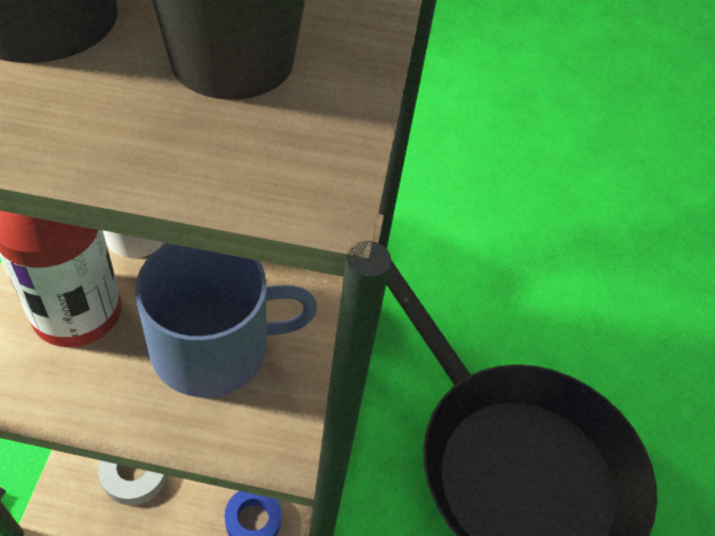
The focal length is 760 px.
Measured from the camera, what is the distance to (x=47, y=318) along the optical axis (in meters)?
0.53

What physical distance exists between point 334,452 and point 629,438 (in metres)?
0.52

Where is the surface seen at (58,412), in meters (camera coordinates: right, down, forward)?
(-0.213, 0.103, 0.530)

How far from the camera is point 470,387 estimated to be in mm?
859

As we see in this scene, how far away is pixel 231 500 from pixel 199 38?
21.60 inches

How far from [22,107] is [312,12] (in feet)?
0.51

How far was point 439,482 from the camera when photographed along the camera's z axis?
80.9cm

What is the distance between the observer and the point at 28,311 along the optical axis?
0.54 meters

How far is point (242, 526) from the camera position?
2.488 ft

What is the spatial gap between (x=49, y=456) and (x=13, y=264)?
0.37 meters

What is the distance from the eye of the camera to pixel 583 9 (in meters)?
1.39

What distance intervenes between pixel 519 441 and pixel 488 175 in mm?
415

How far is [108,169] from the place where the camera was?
0.32m

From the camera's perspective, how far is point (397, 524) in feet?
2.60

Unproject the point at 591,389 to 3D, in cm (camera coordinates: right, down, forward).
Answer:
(25.9, 13.5, 86.1)

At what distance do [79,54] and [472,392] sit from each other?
0.62m

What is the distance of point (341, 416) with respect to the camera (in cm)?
39.0

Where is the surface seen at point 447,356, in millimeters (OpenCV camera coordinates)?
(100, 99, 863)
